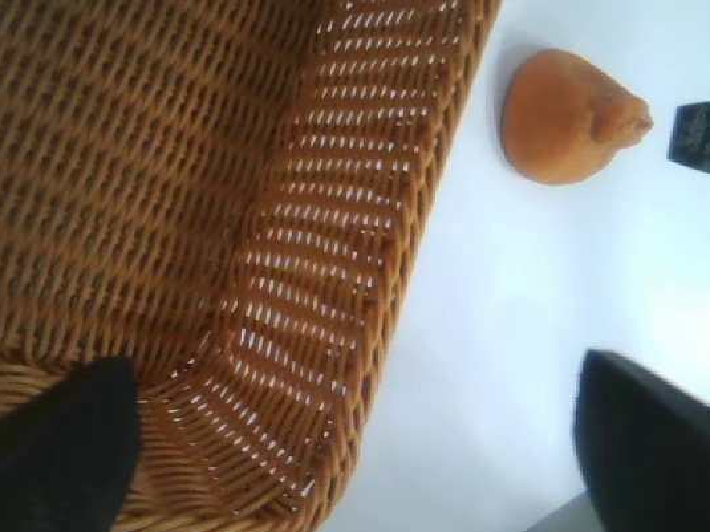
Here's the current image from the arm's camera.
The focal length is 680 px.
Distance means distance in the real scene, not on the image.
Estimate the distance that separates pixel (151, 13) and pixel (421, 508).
Roughly 30.9 centimeters.
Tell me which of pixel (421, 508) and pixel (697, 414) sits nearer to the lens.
Pixel (697, 414).
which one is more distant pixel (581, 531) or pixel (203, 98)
Pixel (581, 531).
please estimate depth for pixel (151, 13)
Roughly 26.1 centimeters.
